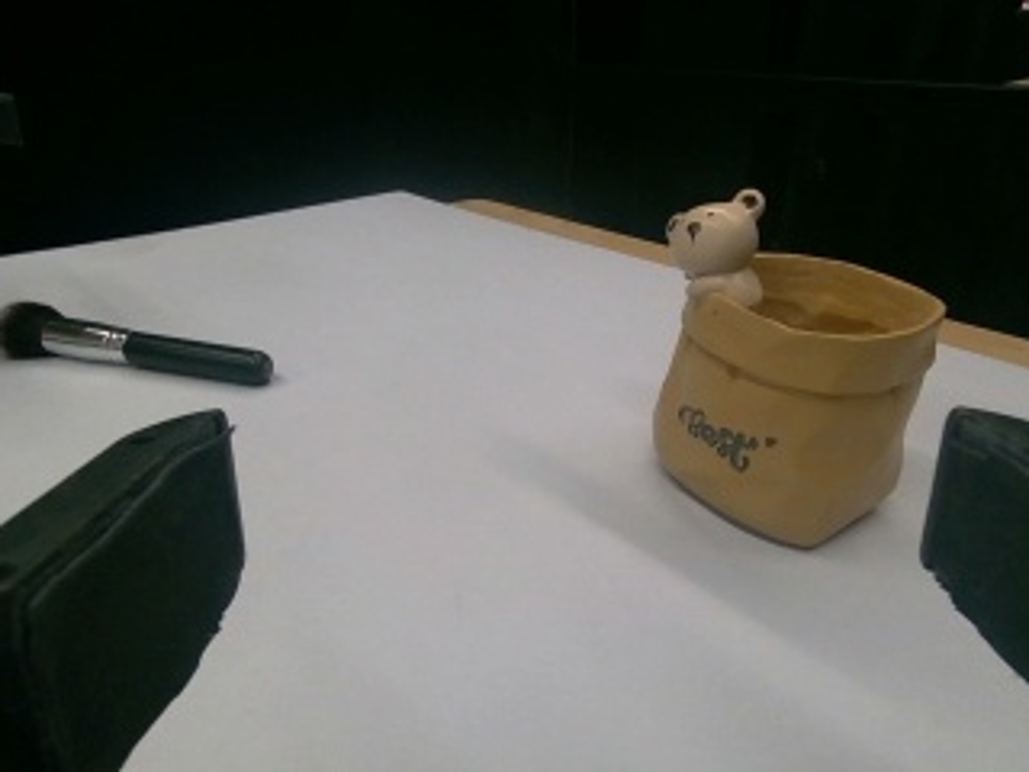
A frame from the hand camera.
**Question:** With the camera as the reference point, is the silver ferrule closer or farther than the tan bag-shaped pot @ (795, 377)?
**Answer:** Farther

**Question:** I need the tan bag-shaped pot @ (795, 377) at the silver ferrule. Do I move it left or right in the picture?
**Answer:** Left

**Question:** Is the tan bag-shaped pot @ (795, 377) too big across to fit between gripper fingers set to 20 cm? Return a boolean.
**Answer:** False

